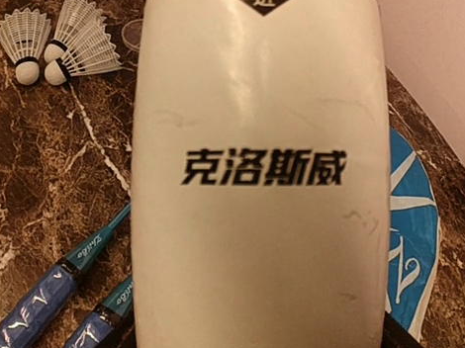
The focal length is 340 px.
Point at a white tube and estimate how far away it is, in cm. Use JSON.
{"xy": [260, 272], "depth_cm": 5.2}
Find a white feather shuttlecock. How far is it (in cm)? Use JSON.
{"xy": [23, 31], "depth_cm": 27.9}
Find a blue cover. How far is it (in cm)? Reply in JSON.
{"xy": [32, 314], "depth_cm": 17.6}
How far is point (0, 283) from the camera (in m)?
0.195
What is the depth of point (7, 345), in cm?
15.7
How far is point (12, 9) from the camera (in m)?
0.346
